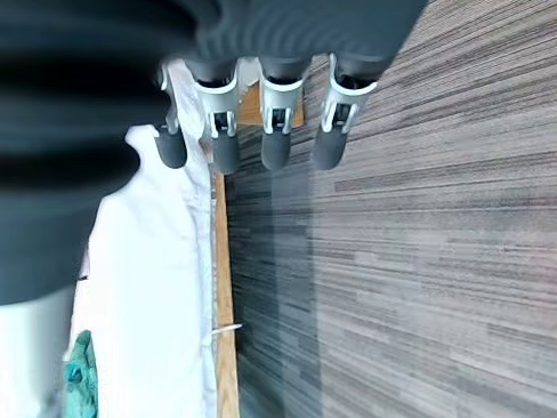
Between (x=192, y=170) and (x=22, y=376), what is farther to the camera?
(x=192, y=170)

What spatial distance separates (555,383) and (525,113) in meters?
0.400

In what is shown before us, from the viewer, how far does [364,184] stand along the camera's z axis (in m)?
0.840

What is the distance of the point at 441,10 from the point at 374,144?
25.6cm

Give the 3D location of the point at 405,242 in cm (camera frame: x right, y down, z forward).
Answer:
(25.5, 6.9, 76.4)

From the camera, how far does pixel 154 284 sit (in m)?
0.715

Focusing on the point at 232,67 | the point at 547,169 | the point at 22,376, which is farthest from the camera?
the point at 547,169

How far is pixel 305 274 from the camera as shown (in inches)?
41.07

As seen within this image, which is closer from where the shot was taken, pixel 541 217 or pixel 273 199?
pixel 541 217

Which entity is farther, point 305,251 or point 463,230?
point 305,251

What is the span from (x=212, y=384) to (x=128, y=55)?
854 mm

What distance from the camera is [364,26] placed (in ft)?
0.273

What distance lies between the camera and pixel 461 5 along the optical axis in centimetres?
63.5

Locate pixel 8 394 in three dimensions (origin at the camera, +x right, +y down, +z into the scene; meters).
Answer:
(-0.080, 0.055, 0.097)

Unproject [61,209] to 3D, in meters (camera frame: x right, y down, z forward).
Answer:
(-0.043, 0.000, 0.066)

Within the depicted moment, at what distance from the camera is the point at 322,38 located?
8.2 centimetres

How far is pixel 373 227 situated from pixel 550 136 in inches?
13.84

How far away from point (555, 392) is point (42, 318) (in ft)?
2.355

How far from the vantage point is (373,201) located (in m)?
0.821

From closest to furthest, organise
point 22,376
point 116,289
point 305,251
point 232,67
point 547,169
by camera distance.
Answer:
point 22,376
point 232,67
point 547,169
point 116,289
point 305,251

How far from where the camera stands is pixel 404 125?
744 mm

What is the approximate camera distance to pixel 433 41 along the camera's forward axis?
2.240 feet

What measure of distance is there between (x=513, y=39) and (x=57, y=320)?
2.264 ft
